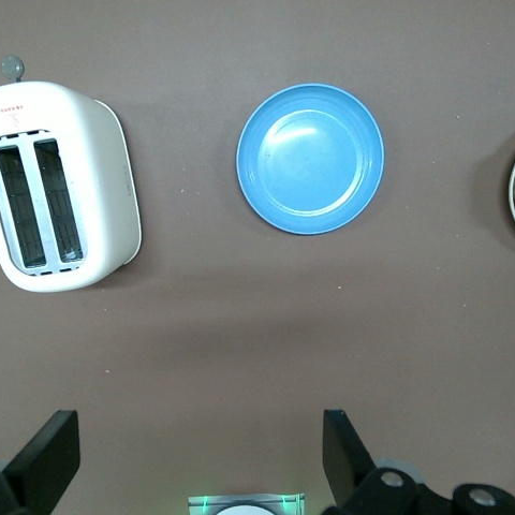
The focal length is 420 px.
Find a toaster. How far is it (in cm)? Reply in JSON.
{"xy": [47, 149], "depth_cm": 44.3}
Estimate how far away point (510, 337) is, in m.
0.627
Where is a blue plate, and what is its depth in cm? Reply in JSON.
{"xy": [309, 149], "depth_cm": 56.7}
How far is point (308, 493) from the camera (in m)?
0.688
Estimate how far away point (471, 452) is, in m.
0.668
